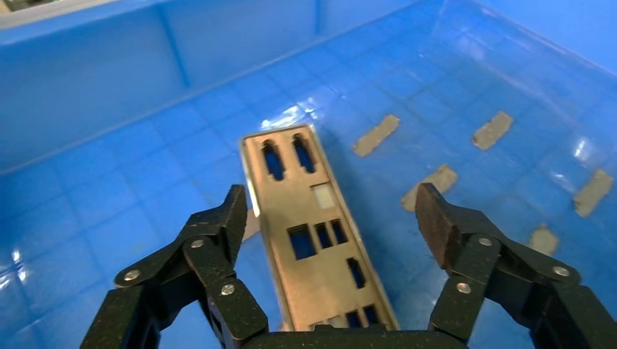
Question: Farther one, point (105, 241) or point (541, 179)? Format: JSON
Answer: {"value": "point (541, 179)"}

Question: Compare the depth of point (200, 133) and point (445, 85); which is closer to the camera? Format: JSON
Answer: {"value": "point (200, 133)"}

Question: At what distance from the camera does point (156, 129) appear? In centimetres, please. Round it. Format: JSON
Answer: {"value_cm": 31}

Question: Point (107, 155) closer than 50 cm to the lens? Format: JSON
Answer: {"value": true}

